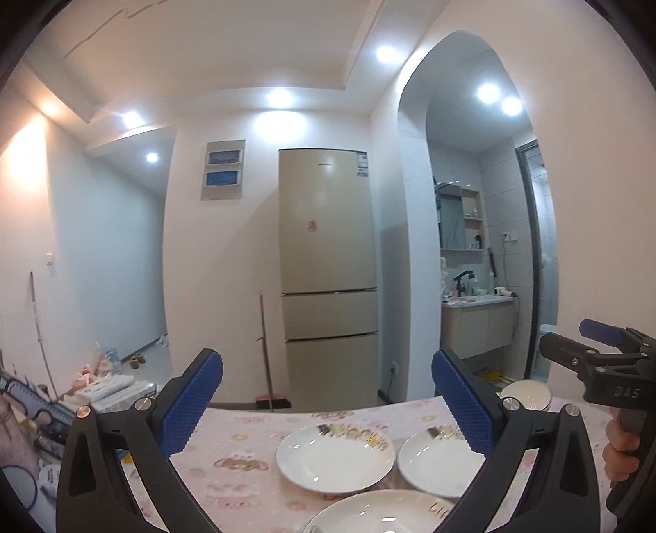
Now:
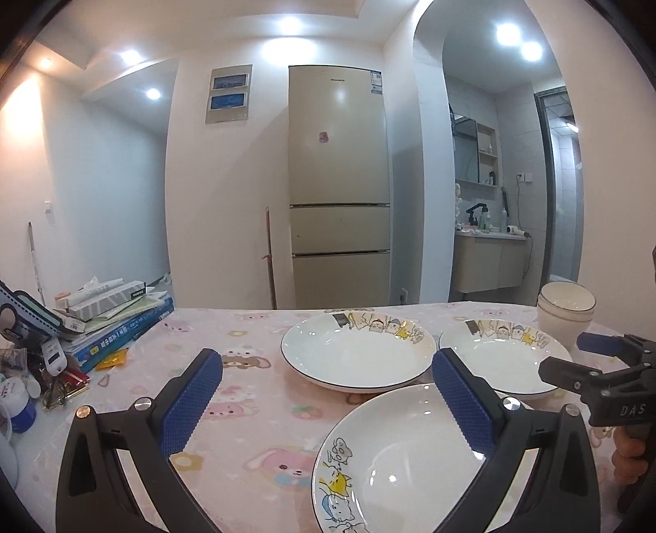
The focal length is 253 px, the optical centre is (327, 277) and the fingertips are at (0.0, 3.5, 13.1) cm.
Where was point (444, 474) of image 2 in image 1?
out of view
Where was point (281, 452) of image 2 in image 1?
[278, 531]
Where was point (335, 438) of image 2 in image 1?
[313, 525]
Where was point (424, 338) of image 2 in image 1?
[388, 448]
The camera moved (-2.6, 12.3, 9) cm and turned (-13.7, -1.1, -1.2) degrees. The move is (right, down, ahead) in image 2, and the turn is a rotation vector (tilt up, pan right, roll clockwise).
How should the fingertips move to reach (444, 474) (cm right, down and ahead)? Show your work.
In image 1: out of view, so can't triangulate
Depth by eye ≈ 13.7 cm
Right of the camera ≈ 9.2 cm
Down from the camera ≈ 15.5 cm
Offset = (right, down, depth) − fingertips = (9.2, 15.5, 13.7) − (0.0, 3.5, 13.1) = (9.2, 12.0, 0.6) cm
Would closing now pinch that exact spot? no
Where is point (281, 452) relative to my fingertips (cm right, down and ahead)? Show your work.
In image 1: (278, 531)
Lens distortion: too large to triangulate
Depth by eye ≈ 17.8 cm
Right of the camera ≈ -4.0 cm
Down from the camera ≈ 15.3 cm
Offset = (right, down, depth) − fingertips = (-4.0, 15.3, 17.8) − (0.0, 3.5, 13.1) = (-4.0, 11.8, 4.7) cm
Would closing now pinch that exact spot? no
